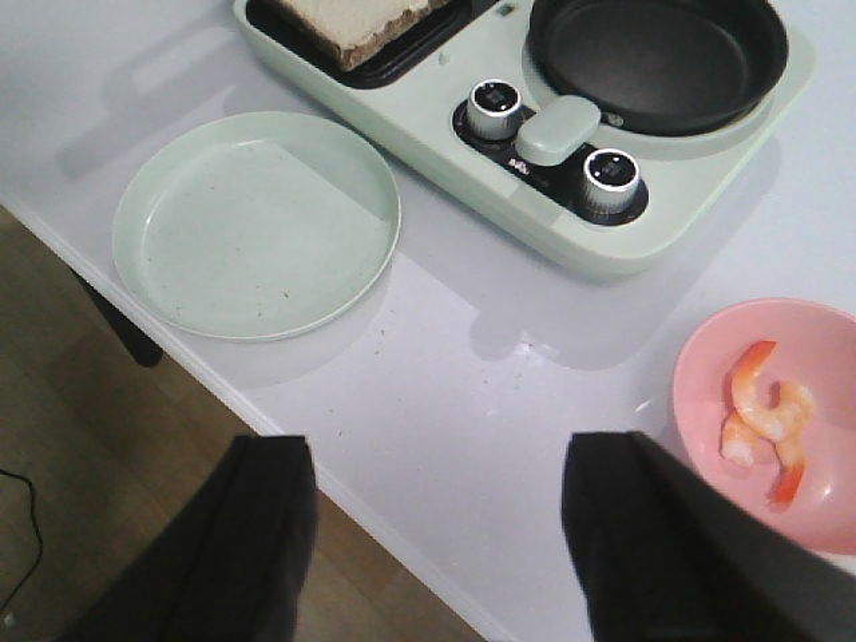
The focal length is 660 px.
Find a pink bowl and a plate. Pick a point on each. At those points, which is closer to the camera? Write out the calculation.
Pink bowl: at (832, 448), depth ≈ 35.9 cm
Plate: at (258, 222), depth ≈ 45.2 cm
Compare the depths: 35.9 < 45.2
Closer: pink bowl
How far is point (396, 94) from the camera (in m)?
0.435
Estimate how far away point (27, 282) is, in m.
1.433
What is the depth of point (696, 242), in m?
0.450
